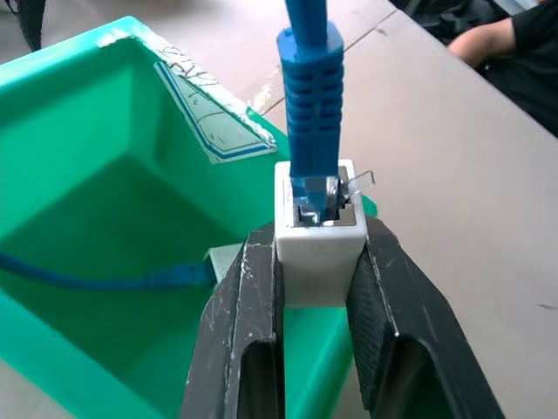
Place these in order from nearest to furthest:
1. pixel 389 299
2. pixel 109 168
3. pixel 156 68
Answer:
pixel 389 299 → pixel 156 68 → pixel 109 168

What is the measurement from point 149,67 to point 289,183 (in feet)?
0.392

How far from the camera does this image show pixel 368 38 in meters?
0.415

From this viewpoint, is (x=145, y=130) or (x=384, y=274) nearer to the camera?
(x=384, y=274)

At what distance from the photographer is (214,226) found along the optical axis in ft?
0.664

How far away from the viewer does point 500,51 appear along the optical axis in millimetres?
850

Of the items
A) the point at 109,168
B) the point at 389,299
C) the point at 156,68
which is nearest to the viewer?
the point at 389,299

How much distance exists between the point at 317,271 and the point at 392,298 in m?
0.019

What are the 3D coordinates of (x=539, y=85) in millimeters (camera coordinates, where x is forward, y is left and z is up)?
(832, -638, 309)

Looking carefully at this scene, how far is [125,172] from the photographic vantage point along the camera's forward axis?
0.203 m

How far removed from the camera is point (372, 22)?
43.7 centimetres

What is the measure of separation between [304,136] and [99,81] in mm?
133

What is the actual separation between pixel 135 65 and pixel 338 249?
0.141 meters

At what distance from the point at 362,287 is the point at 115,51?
14.8 centimetres

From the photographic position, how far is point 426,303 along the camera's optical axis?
0.200 feet

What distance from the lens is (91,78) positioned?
0.494 ft

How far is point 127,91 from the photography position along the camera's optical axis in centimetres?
17.0

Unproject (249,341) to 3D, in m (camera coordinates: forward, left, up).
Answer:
(0.058, 0.005, -0.022)

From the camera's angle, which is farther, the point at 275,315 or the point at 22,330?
the point at 22,330

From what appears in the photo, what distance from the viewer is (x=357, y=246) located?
7.2 cm

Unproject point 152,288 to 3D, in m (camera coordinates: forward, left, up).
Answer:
(0.169, 0.063, -0.038)

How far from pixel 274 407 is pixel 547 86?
1.062 meters
